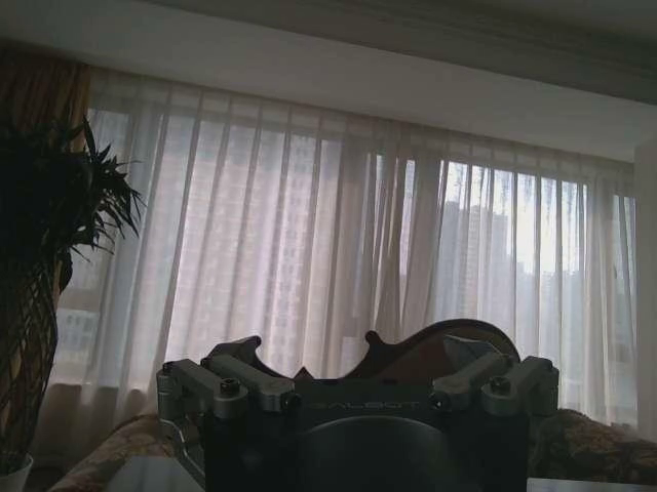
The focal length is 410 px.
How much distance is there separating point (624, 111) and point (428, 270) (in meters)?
1.35

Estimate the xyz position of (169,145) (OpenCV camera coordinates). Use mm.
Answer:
(-984, -644, 2468)

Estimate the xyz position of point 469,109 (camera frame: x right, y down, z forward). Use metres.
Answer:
(0.783, -0.795, 2.271)

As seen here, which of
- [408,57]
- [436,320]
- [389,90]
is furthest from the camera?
[436,320]

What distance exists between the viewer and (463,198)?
2.77 m

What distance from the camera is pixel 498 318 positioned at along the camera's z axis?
269.5cm

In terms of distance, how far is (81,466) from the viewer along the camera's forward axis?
1.03 meters

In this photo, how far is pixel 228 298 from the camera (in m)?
2.41

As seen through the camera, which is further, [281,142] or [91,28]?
[281,142]

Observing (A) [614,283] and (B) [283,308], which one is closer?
(B) [283,308]

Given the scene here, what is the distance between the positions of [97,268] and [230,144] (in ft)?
3.53

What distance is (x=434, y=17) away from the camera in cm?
181.0

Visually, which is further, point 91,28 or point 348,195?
point 348,195

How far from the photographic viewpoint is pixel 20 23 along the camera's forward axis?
192.5 cm

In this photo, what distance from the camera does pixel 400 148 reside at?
8.944ft

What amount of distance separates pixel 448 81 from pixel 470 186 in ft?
3.17

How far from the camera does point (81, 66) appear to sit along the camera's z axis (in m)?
2.30

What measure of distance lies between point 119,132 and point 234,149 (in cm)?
68.9

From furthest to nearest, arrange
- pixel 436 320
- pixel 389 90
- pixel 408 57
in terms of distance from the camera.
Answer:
pixel 436 320 > pixel 389 90 > pixel 408 57

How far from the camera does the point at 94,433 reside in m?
2.22

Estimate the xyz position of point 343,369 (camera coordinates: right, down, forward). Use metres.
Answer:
(0.078, 0.727, 2.456)

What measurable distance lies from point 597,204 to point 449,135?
1.23 meters

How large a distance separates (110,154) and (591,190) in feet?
10.67
